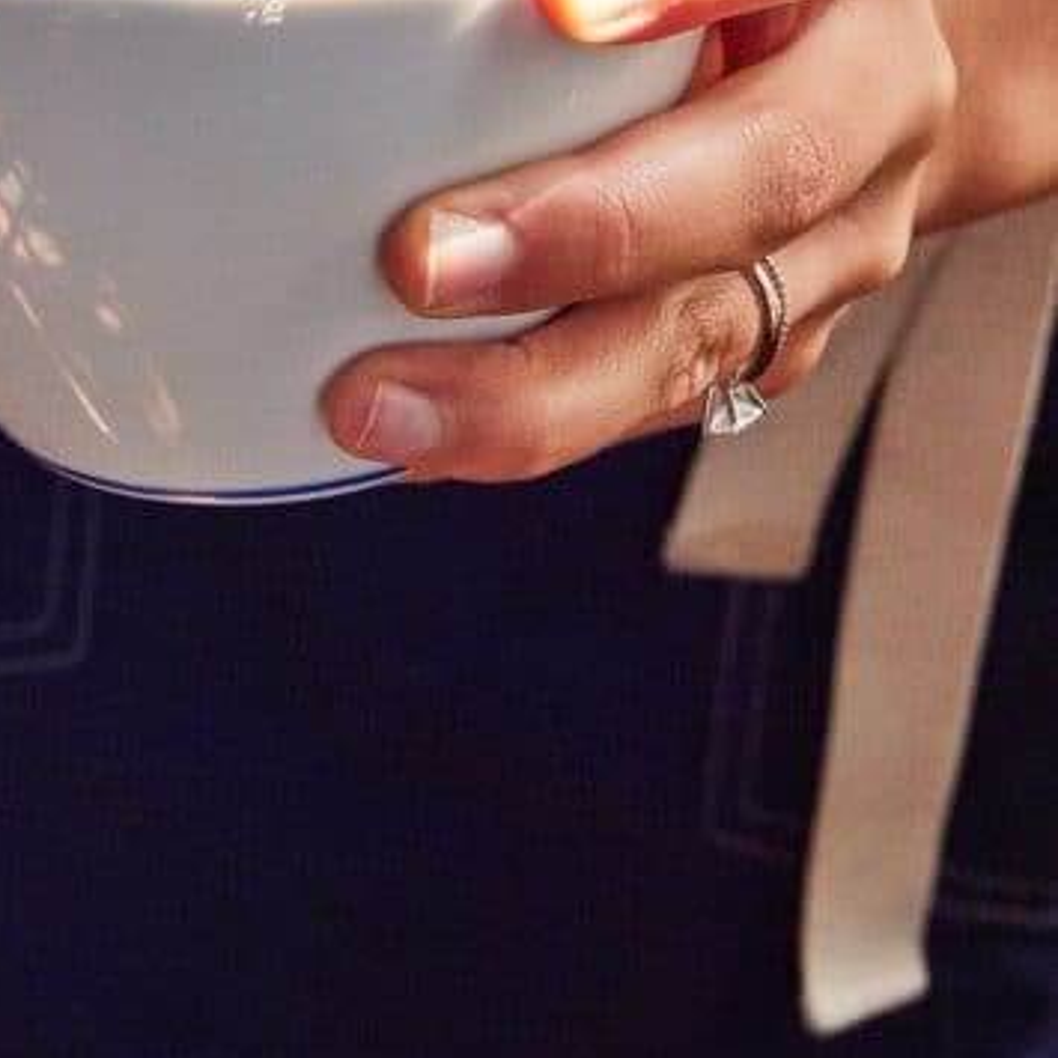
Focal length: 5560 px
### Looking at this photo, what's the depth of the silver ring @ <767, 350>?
61.0 centimeters

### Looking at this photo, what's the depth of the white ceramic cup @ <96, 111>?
52.3 centimeters

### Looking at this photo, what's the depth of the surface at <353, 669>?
75.0 centimeters

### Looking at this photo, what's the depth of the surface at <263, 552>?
74.7 centimeters

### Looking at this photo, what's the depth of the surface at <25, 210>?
53.4 centimeters

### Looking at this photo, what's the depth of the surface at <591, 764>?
74.2 centimeters

